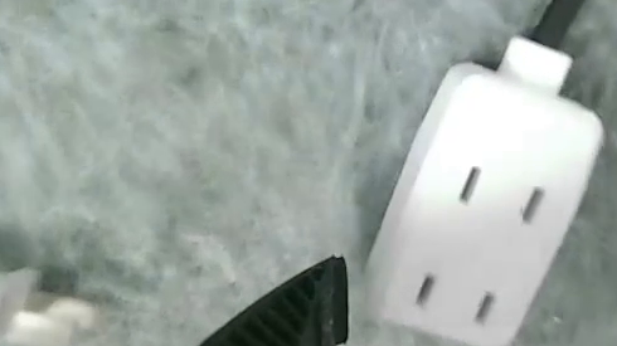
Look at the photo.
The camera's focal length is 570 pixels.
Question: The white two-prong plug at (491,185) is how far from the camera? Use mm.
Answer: That's 105 millimeters.

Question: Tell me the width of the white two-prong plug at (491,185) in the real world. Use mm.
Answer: Just about 34 millimeters.

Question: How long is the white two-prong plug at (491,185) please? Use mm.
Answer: I'd put the white two-prong plug at (491,185) at 60 millimeters.

